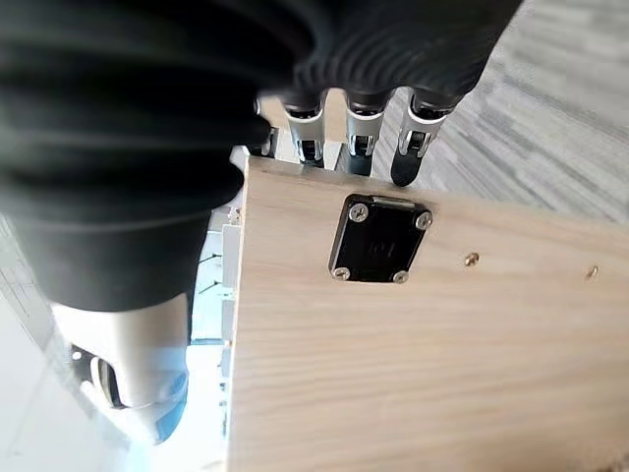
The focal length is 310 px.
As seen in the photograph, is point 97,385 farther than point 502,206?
No

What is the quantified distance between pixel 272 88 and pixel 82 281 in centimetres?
5.8

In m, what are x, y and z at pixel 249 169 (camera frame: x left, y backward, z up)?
(0.016, -0.099, 0.026)

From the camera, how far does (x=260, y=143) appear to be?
67 millimetres

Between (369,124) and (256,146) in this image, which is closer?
(256,146)

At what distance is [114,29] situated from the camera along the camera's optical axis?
4.1 cm

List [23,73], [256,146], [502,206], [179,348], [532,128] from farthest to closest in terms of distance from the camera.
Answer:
[532,128] > [502,206] > [179,348] > [256,146] > [23,73]

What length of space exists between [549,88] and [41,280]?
115.5 cm

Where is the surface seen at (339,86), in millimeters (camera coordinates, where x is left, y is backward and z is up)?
(-10, -73, 38)

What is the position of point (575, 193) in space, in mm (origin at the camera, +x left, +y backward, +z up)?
(-690, -768, 143)

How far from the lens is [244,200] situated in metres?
0.107

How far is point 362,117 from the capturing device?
0.136 metres

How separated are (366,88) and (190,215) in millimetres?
51

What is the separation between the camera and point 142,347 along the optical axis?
0.085 m

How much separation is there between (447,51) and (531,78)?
44.84 inches

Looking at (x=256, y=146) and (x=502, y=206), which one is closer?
(x=256, y=146)

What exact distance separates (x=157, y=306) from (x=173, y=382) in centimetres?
3.9

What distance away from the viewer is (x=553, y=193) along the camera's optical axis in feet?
2.681

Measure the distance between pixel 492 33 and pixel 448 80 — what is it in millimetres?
12

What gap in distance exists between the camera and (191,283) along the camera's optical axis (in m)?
0.083

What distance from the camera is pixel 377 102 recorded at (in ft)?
0.371

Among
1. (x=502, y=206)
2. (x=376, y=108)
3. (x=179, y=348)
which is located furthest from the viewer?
(x=502, y=206)

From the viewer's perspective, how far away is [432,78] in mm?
71
